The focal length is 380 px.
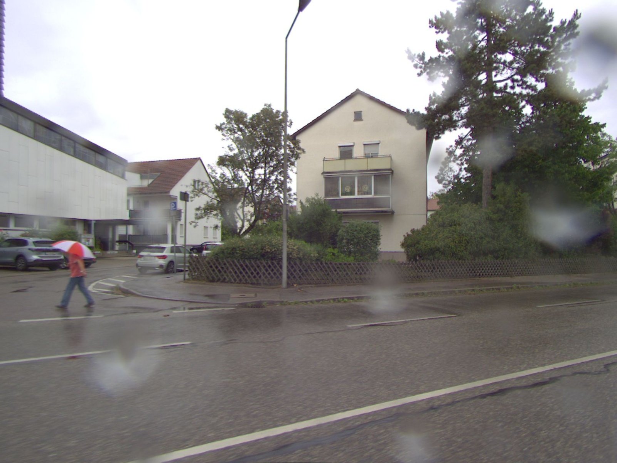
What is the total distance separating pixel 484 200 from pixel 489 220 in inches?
40.3

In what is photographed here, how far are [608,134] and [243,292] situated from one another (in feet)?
93.2

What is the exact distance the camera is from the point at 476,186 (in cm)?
2088

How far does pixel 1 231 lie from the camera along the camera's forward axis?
2266 cm

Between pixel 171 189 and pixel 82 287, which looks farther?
pixel 171 189

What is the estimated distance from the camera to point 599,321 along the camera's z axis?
7.41 m

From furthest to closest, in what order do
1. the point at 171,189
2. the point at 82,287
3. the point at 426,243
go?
1. the point at 171,189
2. the point at 426,243
3. the point at 82,287

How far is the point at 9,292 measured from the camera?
10785 millimetres

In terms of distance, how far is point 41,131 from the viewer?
26270 millimetres

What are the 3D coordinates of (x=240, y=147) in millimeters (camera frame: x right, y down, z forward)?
(-2965, -3492, 16359)

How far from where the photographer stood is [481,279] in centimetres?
1596

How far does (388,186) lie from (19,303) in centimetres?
2085

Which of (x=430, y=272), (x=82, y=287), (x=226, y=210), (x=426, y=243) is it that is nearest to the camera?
(x=82, y=287)

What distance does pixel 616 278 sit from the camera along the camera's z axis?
60.4 ft

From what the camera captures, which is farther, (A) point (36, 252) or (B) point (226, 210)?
(A) point (36, 252)

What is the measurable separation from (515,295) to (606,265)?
8.22 metres

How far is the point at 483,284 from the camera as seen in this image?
14.4m

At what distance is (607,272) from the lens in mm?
19860

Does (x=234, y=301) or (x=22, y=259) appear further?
(x=22, y=259)

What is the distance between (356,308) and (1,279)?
13.7 m

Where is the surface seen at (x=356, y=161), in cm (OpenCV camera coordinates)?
(327, -455, 2583)

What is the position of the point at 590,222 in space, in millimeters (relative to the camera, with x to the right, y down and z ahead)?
(16139, -470, 22215)

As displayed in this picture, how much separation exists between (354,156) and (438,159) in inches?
229
